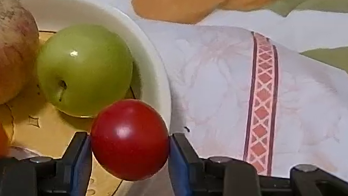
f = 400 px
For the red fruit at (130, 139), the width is 3cm.
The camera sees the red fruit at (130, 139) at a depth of 13cm.
